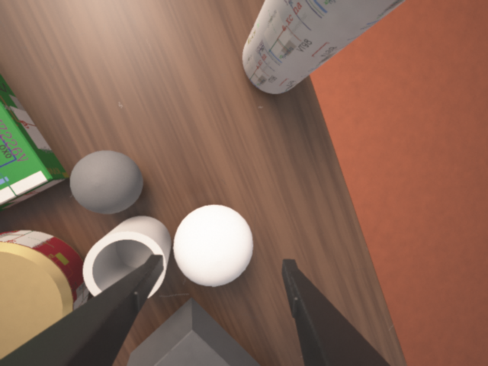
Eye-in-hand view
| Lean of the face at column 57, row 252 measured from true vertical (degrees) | 0 |
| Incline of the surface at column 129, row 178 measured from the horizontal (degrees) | 51 |
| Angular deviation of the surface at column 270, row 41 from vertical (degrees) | 0 |
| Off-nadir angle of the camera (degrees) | 13 |
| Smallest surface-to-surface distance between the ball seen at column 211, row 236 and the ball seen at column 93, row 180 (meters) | 0.03 |
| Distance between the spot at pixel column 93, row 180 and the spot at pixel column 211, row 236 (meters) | 0.08 |
